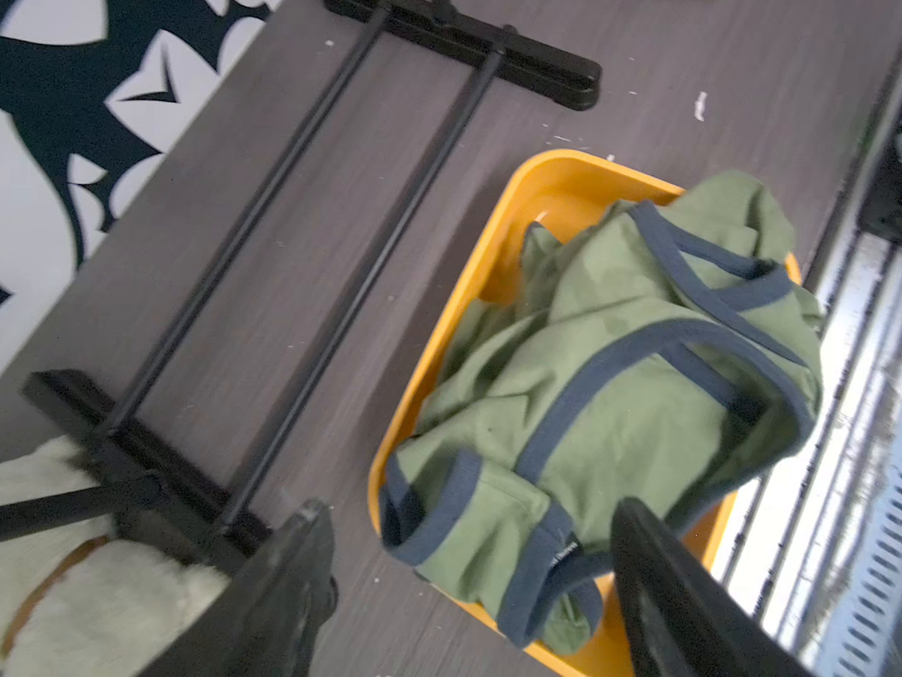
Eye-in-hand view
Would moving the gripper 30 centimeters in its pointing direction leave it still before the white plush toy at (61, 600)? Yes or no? No
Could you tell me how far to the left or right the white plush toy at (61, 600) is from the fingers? 31.6 centimeters to the left
